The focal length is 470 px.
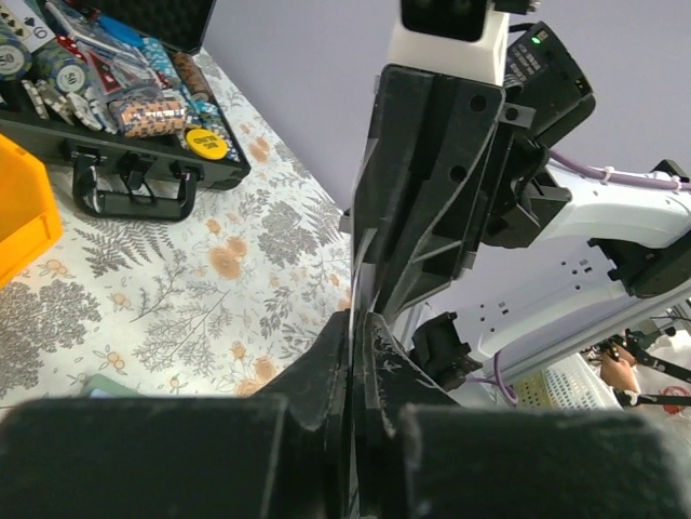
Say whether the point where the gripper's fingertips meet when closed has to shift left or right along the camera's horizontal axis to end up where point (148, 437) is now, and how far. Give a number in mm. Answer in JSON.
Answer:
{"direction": "left", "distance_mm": 17}

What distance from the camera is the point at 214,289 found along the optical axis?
536mm

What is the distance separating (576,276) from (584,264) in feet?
0.05

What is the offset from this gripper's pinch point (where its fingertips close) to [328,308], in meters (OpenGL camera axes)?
(-0.027, -0.052, -0.536)

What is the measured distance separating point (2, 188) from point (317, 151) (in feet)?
1.94

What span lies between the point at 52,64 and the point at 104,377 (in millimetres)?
290

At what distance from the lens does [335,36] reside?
80.7cm

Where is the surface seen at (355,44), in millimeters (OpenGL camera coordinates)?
(19, 371, -805)

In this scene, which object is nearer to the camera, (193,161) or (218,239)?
(193,161)

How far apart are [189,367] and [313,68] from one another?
598 mm

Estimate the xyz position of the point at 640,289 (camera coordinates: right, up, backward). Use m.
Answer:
(0.317, -0.032, -0.482)

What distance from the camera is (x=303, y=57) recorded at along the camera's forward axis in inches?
32.97

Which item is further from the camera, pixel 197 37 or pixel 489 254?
pixel 489 254

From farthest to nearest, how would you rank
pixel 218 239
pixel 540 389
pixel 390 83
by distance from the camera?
pixel 540 389, pixel 218 239, pixel 390 83

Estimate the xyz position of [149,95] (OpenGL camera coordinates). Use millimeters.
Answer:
(-217, 181, -522)

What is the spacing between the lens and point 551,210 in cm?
34.9

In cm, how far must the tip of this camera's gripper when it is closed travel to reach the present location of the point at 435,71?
13.9

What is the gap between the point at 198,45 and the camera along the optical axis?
2.242 ft

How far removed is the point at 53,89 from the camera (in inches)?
17.09

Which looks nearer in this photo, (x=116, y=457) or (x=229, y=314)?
(x=116, y=457)

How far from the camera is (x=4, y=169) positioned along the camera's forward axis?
356 millimetres

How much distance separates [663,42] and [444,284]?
67.7 cm

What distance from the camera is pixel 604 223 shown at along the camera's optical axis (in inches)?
15.53

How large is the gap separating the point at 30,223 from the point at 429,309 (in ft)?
2.32

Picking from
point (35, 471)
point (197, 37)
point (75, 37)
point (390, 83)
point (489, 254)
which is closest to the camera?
point (35, 471)

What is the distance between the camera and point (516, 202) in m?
0.32

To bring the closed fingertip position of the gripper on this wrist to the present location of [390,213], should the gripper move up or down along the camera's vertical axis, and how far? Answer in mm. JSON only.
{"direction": "up", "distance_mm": 41}
